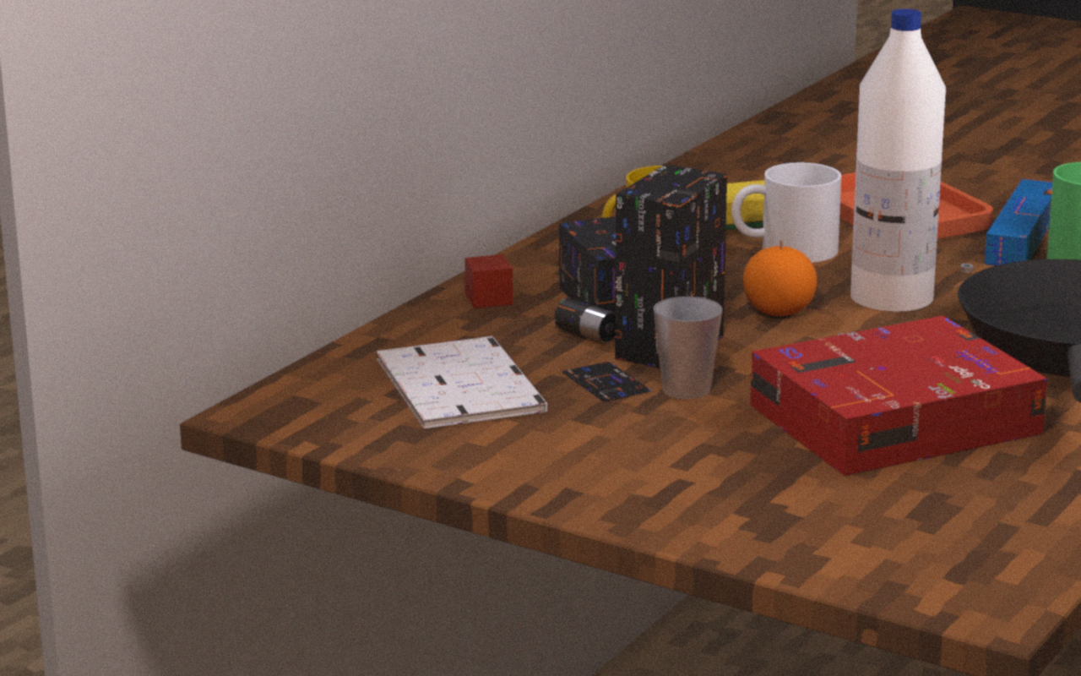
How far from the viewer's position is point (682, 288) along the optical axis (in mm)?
2364

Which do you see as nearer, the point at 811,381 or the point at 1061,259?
the point at 811,381

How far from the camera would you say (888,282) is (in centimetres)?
252.6

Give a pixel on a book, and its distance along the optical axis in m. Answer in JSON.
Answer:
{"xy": [460, 382], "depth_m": 2.346}

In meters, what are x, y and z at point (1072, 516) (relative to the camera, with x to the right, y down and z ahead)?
(0.461, 0.155, 2.086)

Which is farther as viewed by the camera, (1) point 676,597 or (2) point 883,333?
(1) point 676,597

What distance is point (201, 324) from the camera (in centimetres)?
257.6

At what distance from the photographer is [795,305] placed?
8.197 ft

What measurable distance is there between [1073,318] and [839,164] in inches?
22.26

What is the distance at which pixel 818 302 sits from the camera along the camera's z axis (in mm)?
2561

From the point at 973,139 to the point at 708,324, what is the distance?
0.922 metres

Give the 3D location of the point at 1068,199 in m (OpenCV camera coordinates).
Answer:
(0.568, -0.149, 2.587)

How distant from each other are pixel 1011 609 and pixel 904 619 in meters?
0.089

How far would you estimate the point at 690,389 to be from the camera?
7.617 feet

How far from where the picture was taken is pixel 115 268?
8.002ft

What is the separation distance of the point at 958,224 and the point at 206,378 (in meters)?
0.871

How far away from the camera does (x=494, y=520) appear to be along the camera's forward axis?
83.10 inches

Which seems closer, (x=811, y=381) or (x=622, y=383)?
(x=811, y=381)
